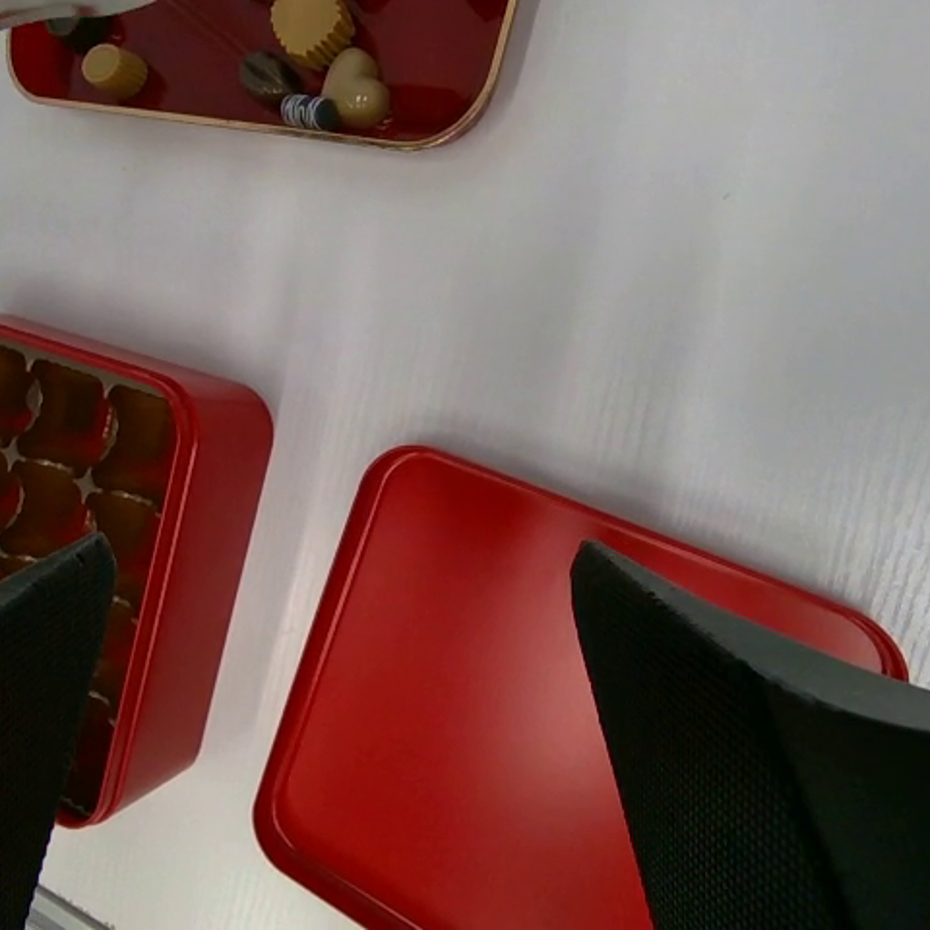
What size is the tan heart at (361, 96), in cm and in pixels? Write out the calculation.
Real span ≈ 2.9 cm
Edges: (335, 59), (379, 120)
Apparent span = √((379 − 335)² + (120 − 59)²) = 75 px
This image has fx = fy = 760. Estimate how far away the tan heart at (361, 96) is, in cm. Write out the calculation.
Distance from the camera = focal length × real span / apparent span = 760 × 2.9 / 75 = 29.4 cm
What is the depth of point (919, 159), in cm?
22.2
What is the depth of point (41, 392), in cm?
31.2
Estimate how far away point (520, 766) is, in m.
0.277
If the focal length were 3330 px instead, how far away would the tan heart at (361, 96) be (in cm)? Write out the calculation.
Distance from the camera = focal length × real span / apparent span = 3330 × 2.9 / 75 = 128.8 cm
